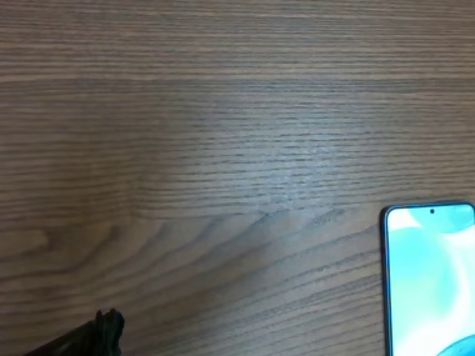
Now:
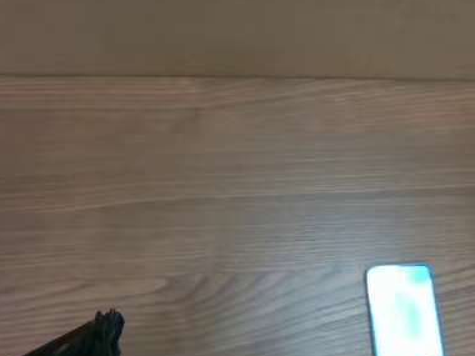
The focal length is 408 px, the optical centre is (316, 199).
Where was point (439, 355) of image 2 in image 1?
[472, 330]
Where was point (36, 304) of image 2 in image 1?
out of view
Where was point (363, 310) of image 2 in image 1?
[374, 270]
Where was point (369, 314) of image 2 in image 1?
[383, 275]
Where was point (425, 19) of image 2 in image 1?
out of view
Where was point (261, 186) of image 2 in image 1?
[211, 62]
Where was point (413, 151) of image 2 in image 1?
[465, 12]
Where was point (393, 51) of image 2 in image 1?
out of view
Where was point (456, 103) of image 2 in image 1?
out of view
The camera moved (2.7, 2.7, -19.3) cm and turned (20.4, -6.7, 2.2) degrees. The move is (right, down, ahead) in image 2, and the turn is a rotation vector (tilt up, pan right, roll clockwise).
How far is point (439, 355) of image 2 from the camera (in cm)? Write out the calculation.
Same point in image 1: (472, 330)
Lens distortion: small
Corrected for the turn = (472, 330) rotated by (-20.4, 6.7, -2.2) degrees = (582, 527)
Disparity in y = 527 - 355 = 172 px
Pixels from centre = 527 - 199 = 328 px
Depth = (focal length * move down - pixels from centre * move ahead) / disparity = (408 * 2.7 - 328 * (-19.3)) / 172 = (1101.6 - (-6330.4)) / 172 = 7432 / 172 = 43.2 cm
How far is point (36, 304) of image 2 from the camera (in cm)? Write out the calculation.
Same point in image 1: out of view, so can't triangulate
Depth by eye ≈ 40.4 cm
